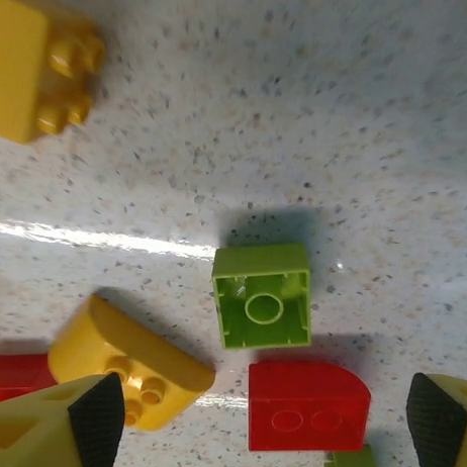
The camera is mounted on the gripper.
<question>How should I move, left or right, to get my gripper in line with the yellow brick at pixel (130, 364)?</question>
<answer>Left.</answer>
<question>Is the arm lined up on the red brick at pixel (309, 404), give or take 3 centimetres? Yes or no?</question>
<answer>No.</answer>
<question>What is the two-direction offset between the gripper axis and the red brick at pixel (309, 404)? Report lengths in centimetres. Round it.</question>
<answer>Right by 2 centimetres, then down by 5 centimetres.</answer>
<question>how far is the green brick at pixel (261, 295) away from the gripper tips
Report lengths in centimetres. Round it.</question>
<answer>4 centimetres.</answer>
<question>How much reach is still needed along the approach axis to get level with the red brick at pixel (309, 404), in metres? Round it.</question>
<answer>0.04 metres.</answer>
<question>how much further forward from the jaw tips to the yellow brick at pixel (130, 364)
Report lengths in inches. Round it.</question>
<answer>2 inches.</answer>
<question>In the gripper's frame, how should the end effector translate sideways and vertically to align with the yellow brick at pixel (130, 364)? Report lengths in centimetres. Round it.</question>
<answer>Left by 5 centimetres, then down by 3 centimetres.</answer>
